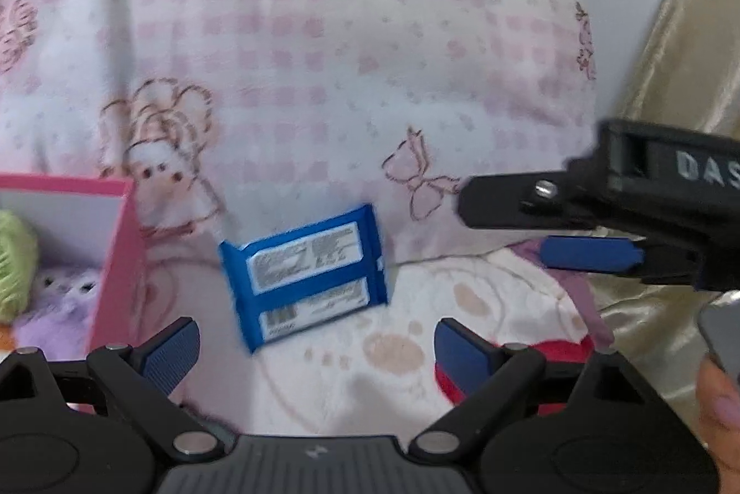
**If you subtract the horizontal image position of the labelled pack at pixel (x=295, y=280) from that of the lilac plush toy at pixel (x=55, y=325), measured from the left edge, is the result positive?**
no

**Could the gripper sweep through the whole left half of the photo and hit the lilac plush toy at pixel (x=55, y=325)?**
yes

